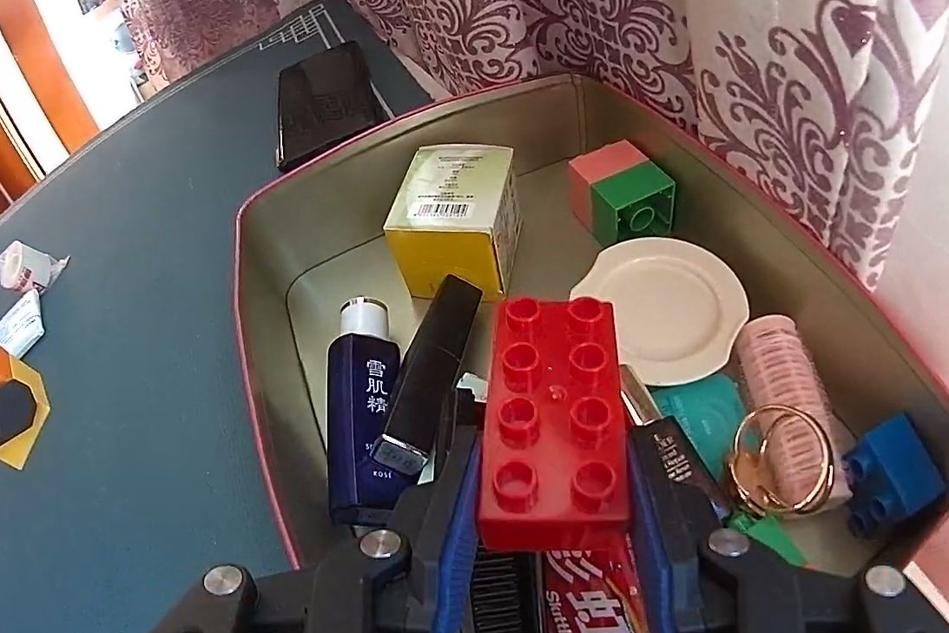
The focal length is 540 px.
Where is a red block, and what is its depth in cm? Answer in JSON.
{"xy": [554, 483], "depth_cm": 10.2}
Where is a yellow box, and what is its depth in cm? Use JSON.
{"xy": [453, 217], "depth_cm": 19.8}
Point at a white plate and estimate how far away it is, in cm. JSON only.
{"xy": [680, 303], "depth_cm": 19.7}
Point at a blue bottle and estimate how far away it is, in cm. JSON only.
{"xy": [361, 365], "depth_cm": 18.3}
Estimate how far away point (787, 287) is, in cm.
18.7
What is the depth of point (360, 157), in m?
0.23
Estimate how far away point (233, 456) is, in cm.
19.9
